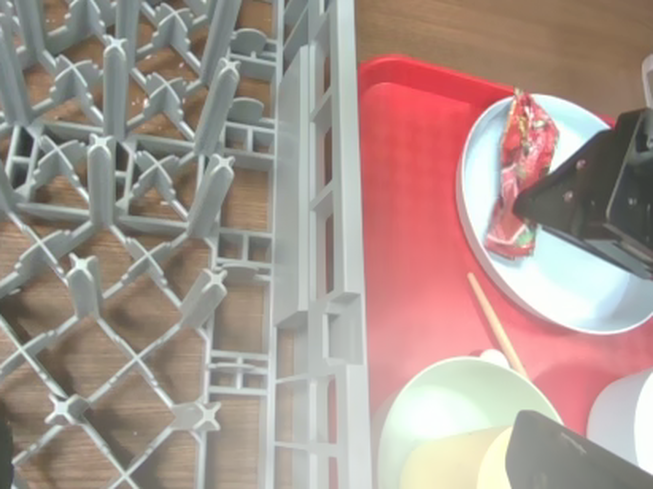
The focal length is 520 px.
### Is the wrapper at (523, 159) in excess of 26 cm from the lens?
yes

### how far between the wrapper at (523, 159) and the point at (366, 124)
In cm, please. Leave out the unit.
11.2

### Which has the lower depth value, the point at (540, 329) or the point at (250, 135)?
point at (250, 135)

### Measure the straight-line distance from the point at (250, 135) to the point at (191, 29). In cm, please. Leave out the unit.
8.3

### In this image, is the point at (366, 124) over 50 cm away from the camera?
no

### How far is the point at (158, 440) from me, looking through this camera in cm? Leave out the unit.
24.3

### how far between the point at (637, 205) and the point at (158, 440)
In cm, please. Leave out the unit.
26.9

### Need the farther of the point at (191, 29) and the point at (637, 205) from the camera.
point at (191, 29)

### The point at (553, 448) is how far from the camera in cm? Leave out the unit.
8.5

